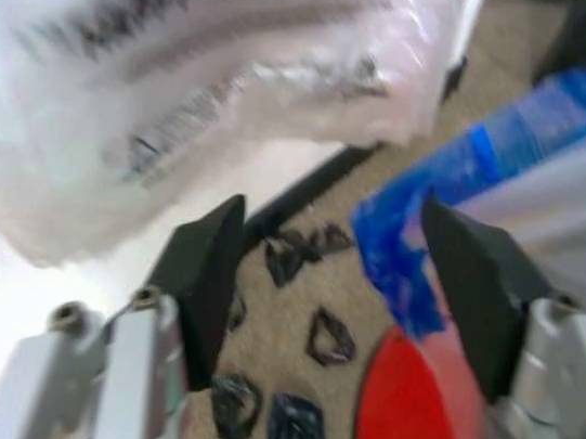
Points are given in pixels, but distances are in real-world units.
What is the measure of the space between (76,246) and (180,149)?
0.09 m

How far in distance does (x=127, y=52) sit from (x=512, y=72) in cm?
81.1

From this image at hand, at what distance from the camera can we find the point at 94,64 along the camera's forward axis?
211 millimetres

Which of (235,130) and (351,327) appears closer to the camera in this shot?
(235,130)

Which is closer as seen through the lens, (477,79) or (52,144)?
(52,144)

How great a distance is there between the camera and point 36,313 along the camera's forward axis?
1.080 feet

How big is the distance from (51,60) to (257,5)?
0.13 meters

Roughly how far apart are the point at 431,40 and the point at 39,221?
11.53 inches

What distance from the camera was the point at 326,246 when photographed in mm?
538

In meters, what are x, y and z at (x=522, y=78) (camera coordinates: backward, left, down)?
(-0.745, -0.503, -0.230)

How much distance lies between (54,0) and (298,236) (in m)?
0.39

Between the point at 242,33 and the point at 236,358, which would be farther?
the point at 236,358

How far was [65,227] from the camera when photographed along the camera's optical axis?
23.5 cm

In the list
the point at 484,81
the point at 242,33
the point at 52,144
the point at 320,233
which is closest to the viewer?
the point at 52,144

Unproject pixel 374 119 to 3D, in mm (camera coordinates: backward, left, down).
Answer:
(-311, -73, -66)

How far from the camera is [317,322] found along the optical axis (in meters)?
0.48

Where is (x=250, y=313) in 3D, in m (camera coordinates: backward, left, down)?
(-0.484, 0.056, 0.097)

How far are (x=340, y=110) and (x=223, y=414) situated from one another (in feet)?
0.98

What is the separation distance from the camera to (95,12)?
200 mm

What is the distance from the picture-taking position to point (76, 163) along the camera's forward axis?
223 millimetres

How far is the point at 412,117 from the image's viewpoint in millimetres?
310

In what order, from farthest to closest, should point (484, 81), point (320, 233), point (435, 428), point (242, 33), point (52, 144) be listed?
point (484, 81) → point (320, 233) → point (435, 428) → point (242, 33) → point (52, 144)

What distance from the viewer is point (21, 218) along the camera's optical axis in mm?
215
